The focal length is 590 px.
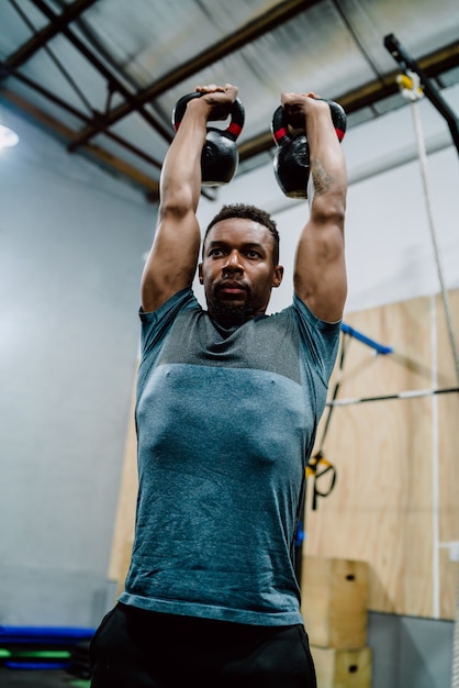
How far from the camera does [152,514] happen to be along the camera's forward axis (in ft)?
3.84

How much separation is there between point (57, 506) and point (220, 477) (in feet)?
14.1

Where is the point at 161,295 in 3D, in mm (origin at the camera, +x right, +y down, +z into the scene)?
(-164, -119, 1426)

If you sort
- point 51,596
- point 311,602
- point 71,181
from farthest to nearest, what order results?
point 71,181 > point 51,596 > point 311,602

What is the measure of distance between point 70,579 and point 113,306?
251cm

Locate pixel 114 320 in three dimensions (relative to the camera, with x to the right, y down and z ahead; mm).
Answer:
(-1125, -232, 5746)

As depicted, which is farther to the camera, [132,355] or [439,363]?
[132,355]

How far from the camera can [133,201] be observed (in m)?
6.18

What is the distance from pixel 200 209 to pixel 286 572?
16.2ft

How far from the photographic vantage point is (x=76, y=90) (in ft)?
17.3

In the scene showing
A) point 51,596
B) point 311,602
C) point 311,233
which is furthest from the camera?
point 51,596

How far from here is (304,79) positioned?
4.64 m

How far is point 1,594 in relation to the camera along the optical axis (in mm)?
4590

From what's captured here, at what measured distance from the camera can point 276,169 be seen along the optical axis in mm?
1730

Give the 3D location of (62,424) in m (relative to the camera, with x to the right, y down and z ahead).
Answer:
(-1.49, 0.72, 5.20)

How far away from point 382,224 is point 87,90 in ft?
10.0

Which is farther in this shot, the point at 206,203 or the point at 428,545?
the point at 206,203

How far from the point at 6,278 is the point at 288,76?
2.89 meters

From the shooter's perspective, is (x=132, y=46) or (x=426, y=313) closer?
(x=426, y=313)

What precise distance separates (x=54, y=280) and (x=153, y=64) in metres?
2.07

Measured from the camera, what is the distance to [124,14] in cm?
460

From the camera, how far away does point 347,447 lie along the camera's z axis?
12.3 ft

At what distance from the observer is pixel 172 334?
136 centimetres
